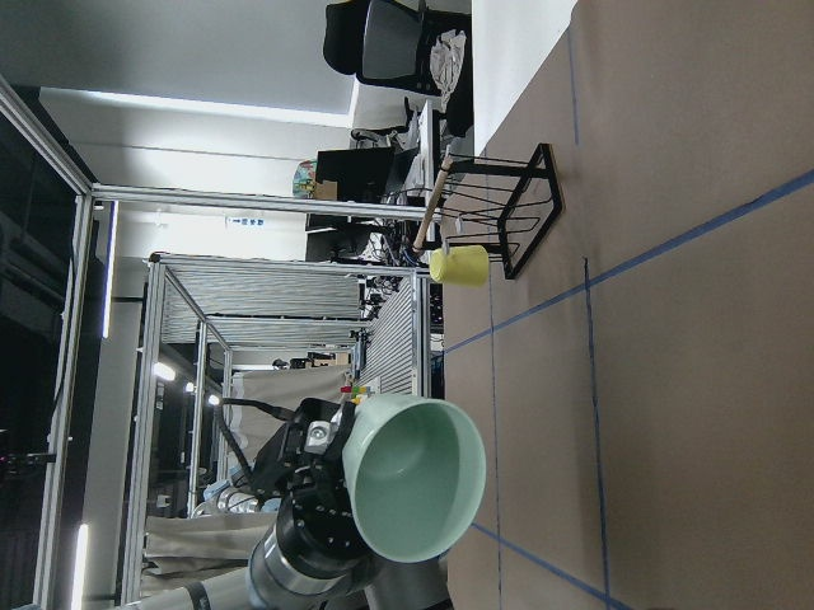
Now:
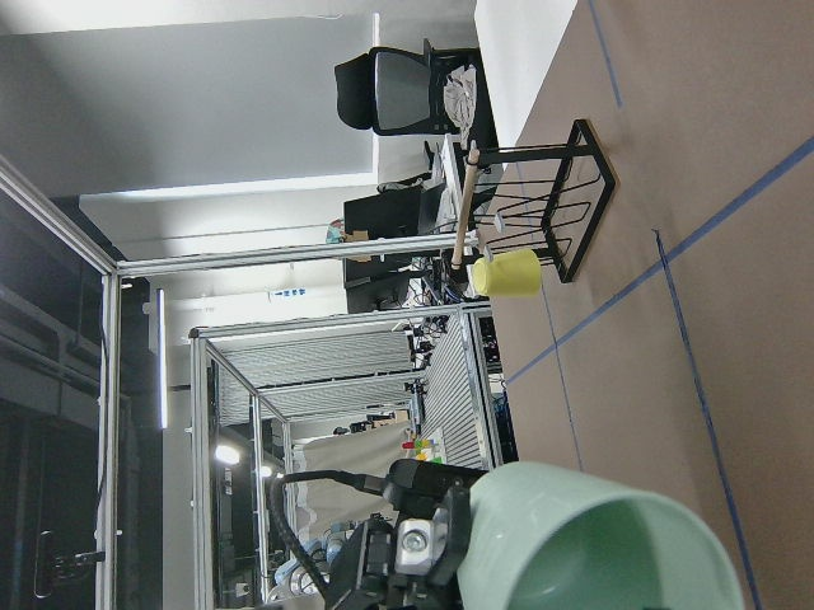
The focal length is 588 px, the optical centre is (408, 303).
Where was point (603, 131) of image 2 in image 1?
[560, 160]
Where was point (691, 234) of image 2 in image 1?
[610, 269]
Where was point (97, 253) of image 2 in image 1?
[73, 171]
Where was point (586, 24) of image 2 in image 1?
[563, 64]
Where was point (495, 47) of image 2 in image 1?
[486, 34]
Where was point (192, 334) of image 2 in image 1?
[153, 259]
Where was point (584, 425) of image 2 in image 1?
[504, 402]
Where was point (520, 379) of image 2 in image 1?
[458, 351]
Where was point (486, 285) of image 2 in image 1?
[440, 273]
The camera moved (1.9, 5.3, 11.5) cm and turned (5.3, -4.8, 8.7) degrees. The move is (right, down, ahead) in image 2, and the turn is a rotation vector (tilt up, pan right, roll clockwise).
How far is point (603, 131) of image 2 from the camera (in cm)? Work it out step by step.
Same point in image 1: (560, 160)
Lens distortion: small
Corrected for the turn = (560, 160) rotated by (-5.3, 4.8, -8.7) degrees = (590, 189)
Shift in y = 189 − 131 = 58 px
Pixels from centre = 189 − 303 = -114 px
Depth = (focal length × move down − pixels from centre × move ahead) ÷ shift = (588 × 5.3 − (-114) × 11.5) ÷ 58 = (3116.4 − (-1311)) ÷ 58 = 4427.4 ÷ 58 = 76.3 cm
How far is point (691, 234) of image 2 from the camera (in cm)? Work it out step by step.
Same point in image 1: (610, 269)
Lens distortion: small
Corrected for the turn = (610, 269) rotated by (-5.3, 4.8, -8.7) degrees = (662, 288)
Shift in y = 288 − 234 = 54 px
Pixels from centre = 288 − 303 = -15 px
Depth = (focal length × move down − pixels from centre × move ahead) ÷ shift = (588 × 5.3 − (-15) × 11.5) ÷ 54 = (3116.4 − (-172.5)) ÷ 54 = 3288.9 ÷ 54 = 60.9 cm
